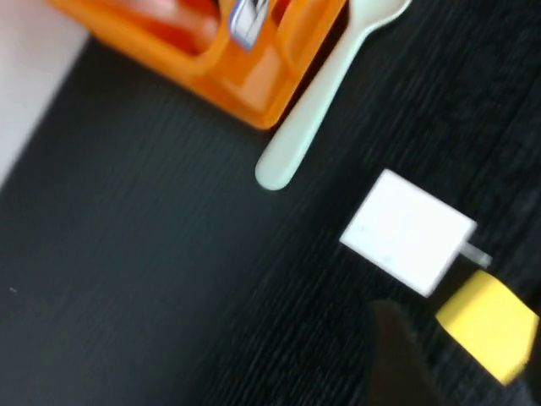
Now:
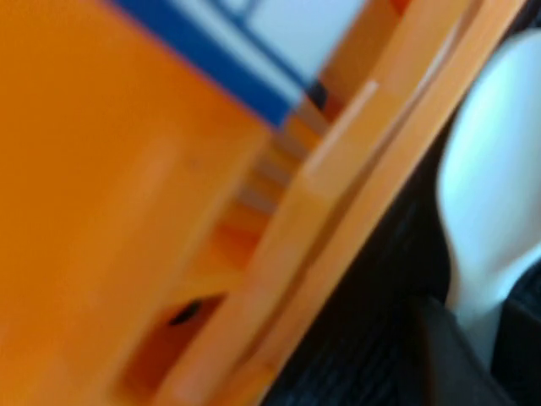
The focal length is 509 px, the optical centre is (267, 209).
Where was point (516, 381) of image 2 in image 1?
on the gripper
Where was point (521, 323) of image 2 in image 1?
on the gripper
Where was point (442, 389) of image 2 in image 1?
on the gripper
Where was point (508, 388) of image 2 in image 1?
on the gripper
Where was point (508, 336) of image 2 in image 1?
on the gripper
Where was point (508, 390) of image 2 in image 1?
on the gripper
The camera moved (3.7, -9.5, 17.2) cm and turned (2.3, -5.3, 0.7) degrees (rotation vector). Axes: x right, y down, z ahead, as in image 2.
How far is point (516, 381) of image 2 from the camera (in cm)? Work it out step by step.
Match in image 1: it moves with the camera, so can't triangulate
Depth ≈ 10.3 cm
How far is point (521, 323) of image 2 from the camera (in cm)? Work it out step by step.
Match in image 1: it moves with the camera, so can't triangulate
Depth ≈ 10.2 cm
